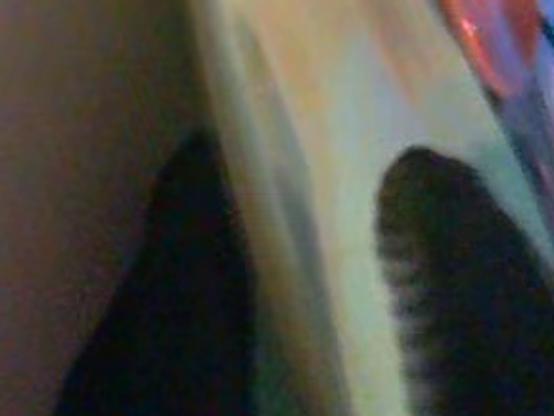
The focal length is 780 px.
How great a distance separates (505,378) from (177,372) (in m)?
0.03

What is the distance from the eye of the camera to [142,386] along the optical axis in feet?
0.21

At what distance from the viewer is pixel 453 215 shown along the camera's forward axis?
0.08 meters

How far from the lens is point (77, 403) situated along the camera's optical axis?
0.06m

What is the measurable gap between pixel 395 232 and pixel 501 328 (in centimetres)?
1.9

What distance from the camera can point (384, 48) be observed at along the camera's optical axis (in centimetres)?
17.7

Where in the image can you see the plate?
(296, 94)

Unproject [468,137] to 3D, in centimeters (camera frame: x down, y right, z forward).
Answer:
(-2.1, 5.6, 23.0)

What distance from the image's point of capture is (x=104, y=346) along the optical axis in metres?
0.07

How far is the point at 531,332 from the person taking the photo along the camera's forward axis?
71 mm

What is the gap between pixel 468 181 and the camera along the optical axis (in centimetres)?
9.3

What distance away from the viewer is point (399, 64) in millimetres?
186

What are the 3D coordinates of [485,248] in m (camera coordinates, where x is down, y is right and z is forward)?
(0.004, 0.021, 0.079)
